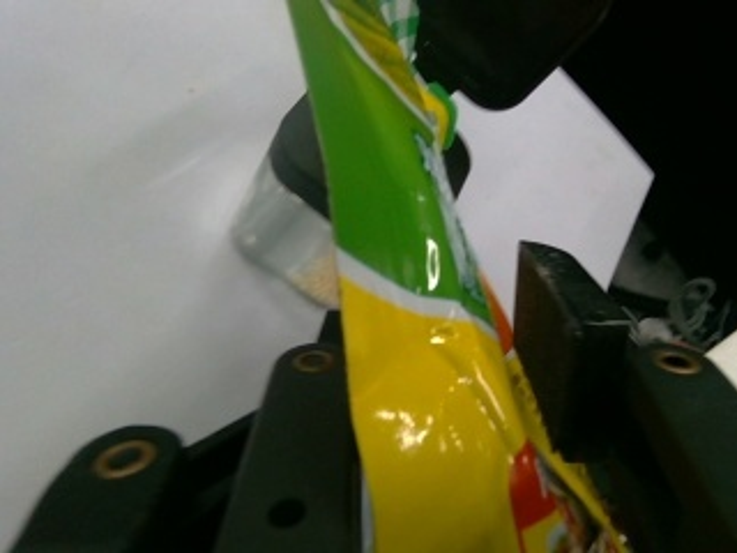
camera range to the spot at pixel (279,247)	0.240 meters
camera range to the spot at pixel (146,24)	0.268 meters
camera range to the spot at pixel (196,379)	0.218 meters
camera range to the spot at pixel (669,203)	1.245 meters
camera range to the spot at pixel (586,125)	0.425 meters
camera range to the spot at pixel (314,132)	0.188 meters
